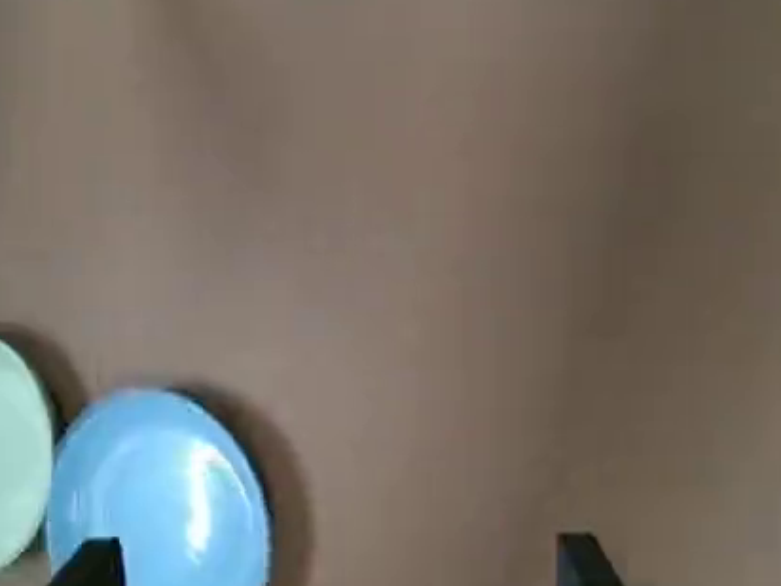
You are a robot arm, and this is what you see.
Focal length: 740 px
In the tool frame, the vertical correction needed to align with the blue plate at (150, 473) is 13.0 centimetres down.
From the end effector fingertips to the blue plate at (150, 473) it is 42.7 centimetres.
